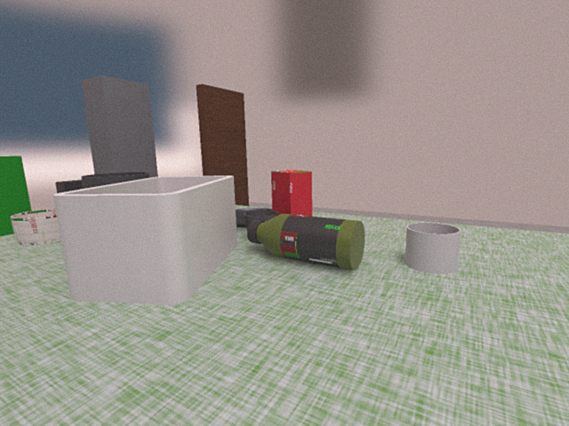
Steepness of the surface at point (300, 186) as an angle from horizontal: 90°
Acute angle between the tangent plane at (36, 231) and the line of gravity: 2°
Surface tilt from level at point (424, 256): 90°
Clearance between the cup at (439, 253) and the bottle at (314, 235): 45 millimetres
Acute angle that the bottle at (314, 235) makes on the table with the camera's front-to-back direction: 59°
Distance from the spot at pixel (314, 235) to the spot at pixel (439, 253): 130 millimetres
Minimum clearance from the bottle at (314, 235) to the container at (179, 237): 24 millimetres
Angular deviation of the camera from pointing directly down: 79°
